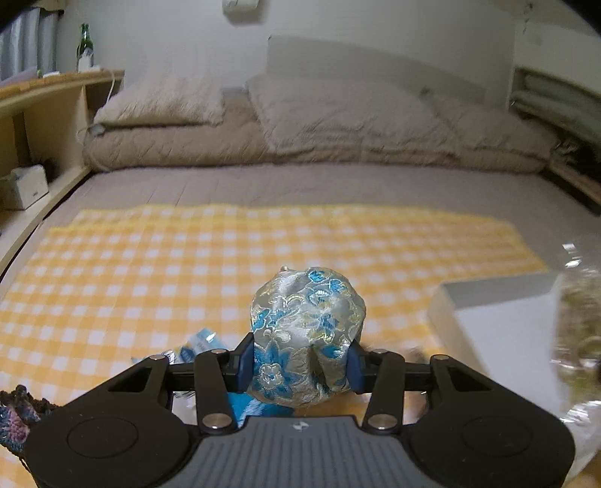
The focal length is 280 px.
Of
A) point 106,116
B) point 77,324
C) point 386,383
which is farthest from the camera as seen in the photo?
point 106,116

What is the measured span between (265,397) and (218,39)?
1134 millimetres

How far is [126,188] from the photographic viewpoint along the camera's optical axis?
535mm

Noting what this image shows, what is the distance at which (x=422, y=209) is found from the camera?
55.3 centimetres

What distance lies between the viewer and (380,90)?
2.750ft

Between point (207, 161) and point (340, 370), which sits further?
point (207, 161)

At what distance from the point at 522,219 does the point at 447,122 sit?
54.9 cm

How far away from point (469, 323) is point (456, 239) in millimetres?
224

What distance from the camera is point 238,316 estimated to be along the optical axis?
0.311m

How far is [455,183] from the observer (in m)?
0.737

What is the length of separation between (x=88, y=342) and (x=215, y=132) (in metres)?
0.623

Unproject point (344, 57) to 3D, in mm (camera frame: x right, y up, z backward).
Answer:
(173, 871, -868)

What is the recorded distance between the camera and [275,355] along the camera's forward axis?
123mm

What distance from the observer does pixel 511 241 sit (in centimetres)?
49.7

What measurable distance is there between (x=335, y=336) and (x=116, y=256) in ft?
1.222

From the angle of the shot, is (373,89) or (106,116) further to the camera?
(373,89)

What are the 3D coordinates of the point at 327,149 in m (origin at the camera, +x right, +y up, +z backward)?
(0.073, 0.351, -0.728)

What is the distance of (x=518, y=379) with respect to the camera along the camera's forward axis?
24.4cm

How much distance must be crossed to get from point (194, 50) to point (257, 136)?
533 millimetres

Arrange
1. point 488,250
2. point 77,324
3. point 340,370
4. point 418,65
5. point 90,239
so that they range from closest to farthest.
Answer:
point 340,370 → point 77,324 → point 90,239 → point 488,250 → point 418,65

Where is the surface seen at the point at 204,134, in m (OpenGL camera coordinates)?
(-0.257, 0.376, -0.649)

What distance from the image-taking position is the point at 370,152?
76.5 centimetres
